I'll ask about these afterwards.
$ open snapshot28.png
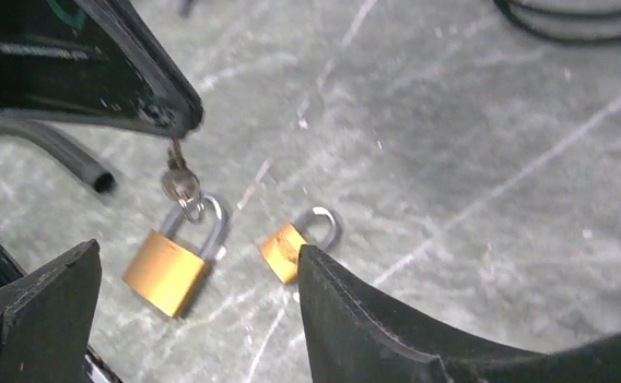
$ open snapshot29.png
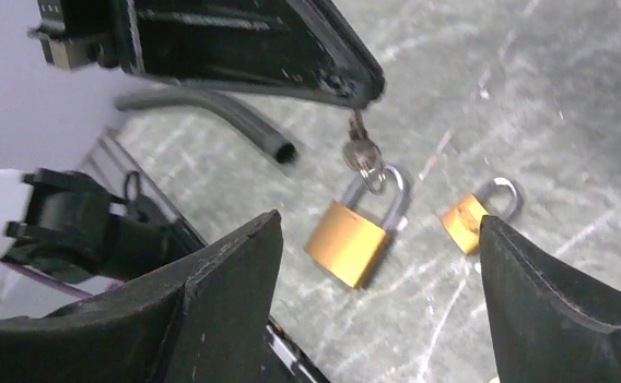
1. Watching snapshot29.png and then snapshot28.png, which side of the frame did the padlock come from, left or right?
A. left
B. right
B.
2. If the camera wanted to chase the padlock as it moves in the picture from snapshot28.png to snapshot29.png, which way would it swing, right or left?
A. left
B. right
B.
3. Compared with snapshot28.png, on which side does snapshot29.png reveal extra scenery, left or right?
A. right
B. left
B.
